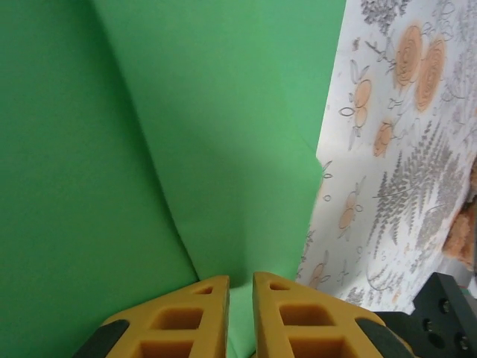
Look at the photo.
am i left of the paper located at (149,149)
no
